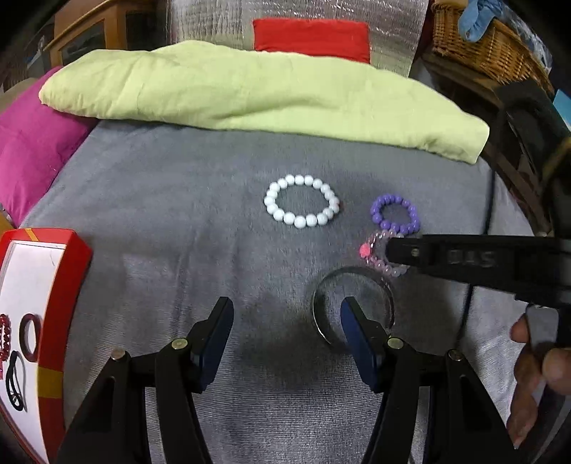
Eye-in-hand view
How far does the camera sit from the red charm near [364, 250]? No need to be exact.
162 mm
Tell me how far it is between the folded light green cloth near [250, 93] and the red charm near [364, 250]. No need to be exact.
242 mm
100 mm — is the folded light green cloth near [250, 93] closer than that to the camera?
no
